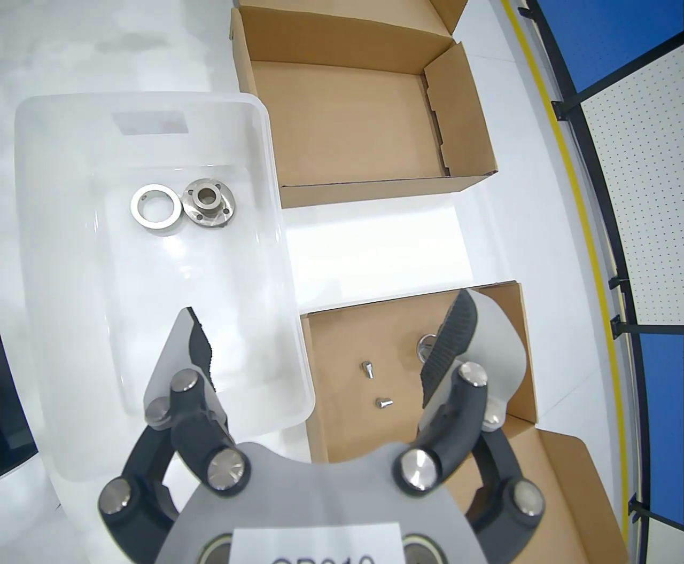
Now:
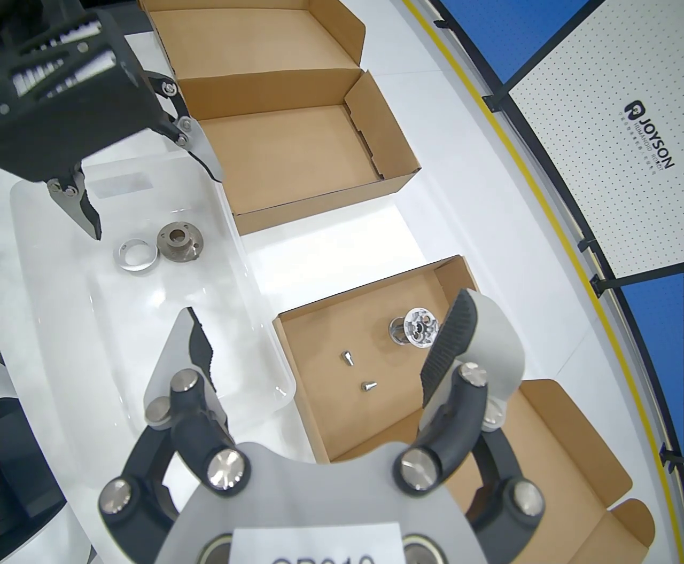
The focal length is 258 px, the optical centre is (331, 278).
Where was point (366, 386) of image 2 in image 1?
[381, 403]
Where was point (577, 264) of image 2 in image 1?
[603, 301]
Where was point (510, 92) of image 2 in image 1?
[582, 103]
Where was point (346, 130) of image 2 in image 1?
[417, 108]
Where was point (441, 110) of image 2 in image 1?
[505, 106]
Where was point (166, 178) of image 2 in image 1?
[207, 124]
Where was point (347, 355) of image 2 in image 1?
[368, 367]
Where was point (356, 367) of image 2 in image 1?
[375, 380]
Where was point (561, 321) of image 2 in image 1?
[571, 356]
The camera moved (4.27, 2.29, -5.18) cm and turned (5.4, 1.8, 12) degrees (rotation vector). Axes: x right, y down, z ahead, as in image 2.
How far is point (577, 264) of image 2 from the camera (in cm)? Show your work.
Same point in image 1: (603, 301)
Lens distortion: too large to triangulate
Depth ≈ 163.9 cm
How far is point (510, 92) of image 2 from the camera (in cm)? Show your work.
Same point in image 1: (582, 103)
Lens distortion: too large to triangulate
Depth ≈ 158.2 cm
